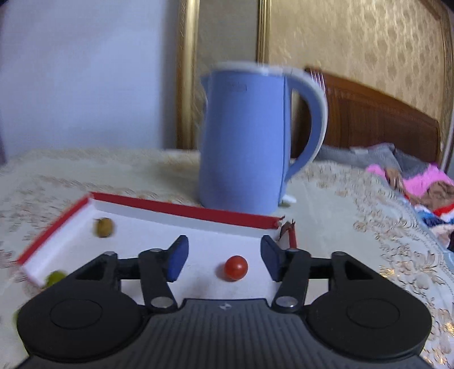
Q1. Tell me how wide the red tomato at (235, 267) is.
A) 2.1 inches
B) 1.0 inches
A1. B) 1.0 inches

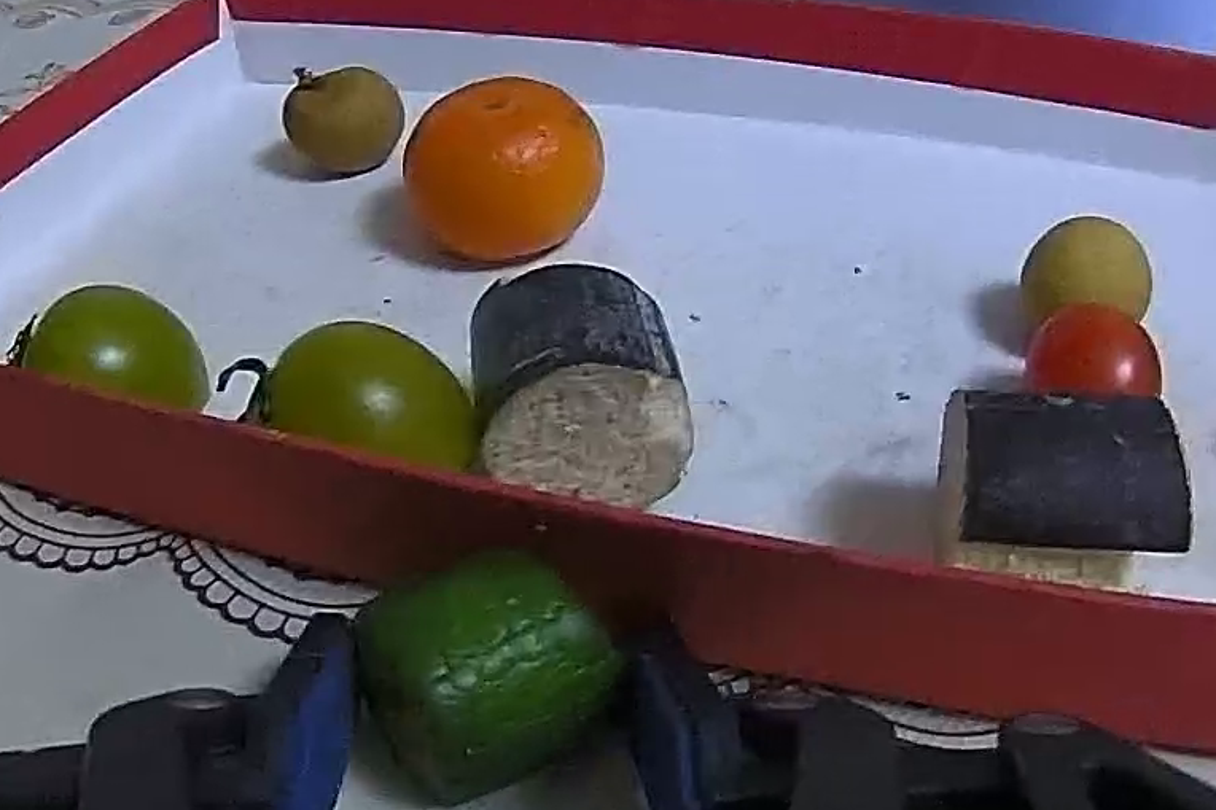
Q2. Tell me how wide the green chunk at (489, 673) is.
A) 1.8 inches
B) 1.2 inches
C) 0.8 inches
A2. B) 1.2 inches

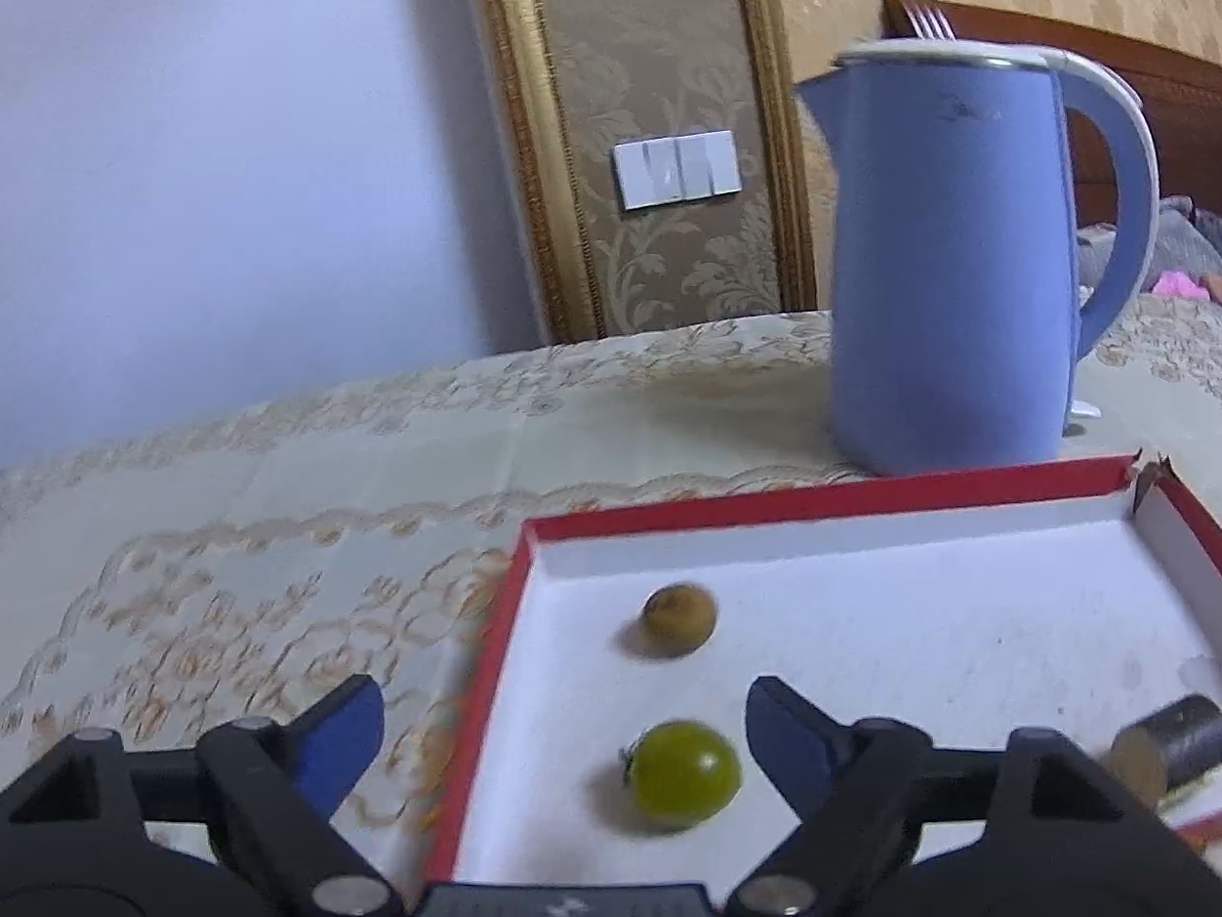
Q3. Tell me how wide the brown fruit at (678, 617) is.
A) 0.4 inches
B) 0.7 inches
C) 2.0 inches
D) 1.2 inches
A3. D) 1.2 inches

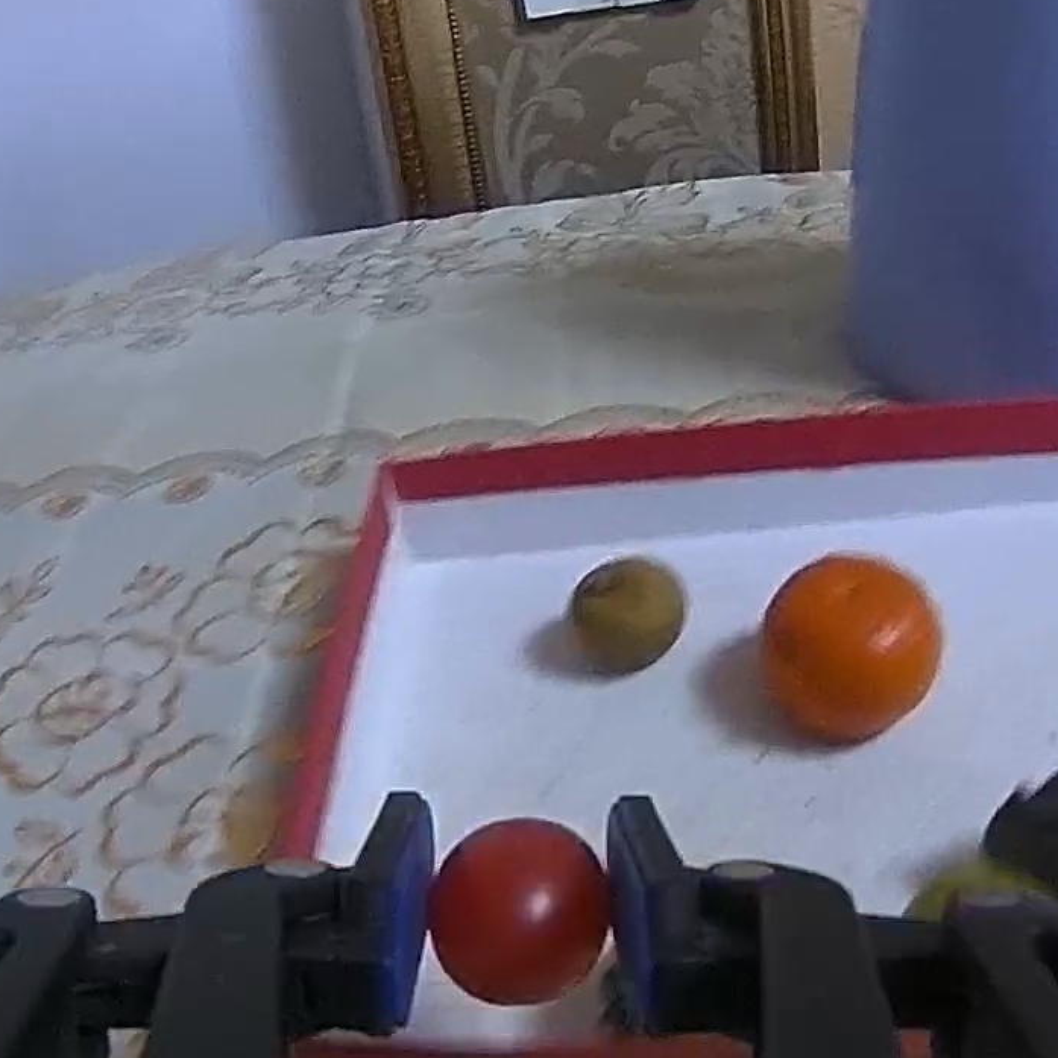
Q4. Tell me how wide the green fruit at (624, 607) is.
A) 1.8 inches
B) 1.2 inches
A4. B) 1.2 inches

